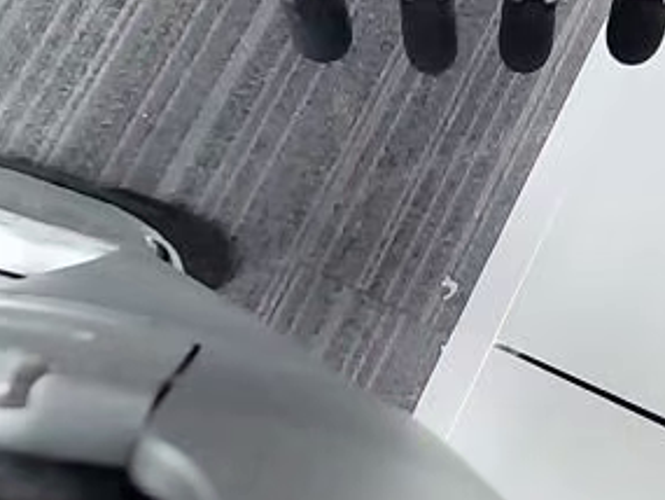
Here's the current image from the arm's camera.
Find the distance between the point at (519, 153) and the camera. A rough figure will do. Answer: Its depth is about 0.67 metres.
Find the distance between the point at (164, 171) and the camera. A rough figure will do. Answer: Its depth is about 0.64 metres.
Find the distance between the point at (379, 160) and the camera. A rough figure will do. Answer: Its depth is about 0.65 metres.
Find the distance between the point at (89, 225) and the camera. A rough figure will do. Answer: Its depth is about 0.63 metres.
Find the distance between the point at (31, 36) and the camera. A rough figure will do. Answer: Its depth is about 0.61 metres.
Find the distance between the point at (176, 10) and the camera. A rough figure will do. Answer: Its depth is about 0.62 metres.
